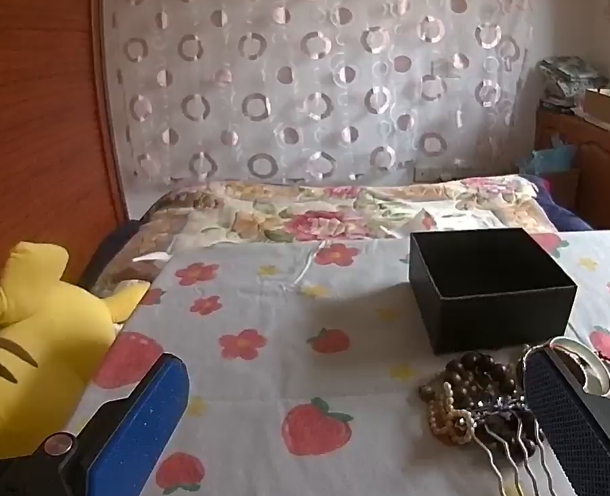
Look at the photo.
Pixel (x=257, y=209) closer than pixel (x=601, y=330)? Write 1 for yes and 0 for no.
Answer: 0
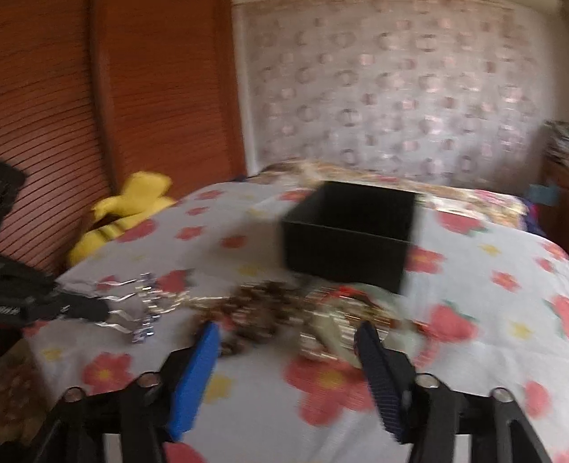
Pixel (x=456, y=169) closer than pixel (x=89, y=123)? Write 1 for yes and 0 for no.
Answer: 0
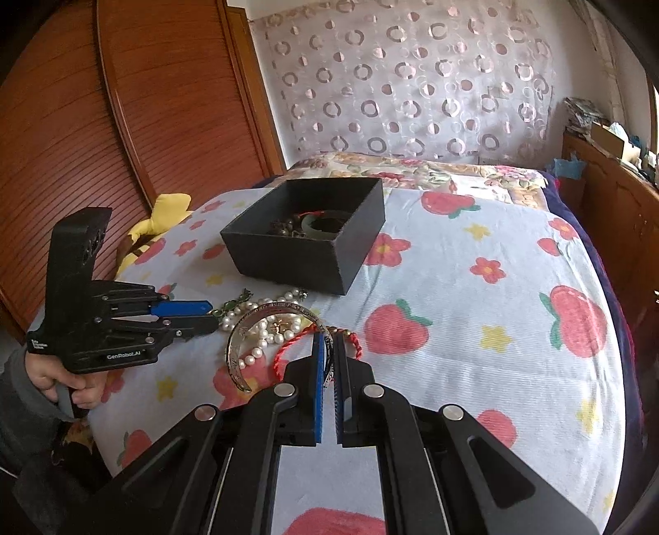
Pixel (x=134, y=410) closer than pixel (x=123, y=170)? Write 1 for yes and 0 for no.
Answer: 1
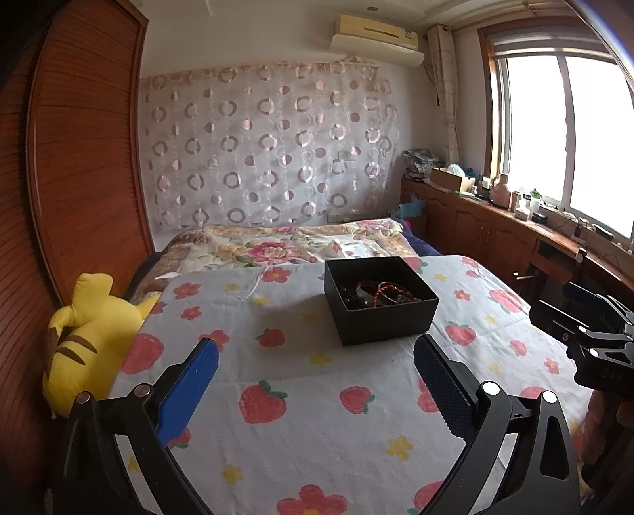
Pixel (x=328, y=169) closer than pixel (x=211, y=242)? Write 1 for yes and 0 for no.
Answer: 0
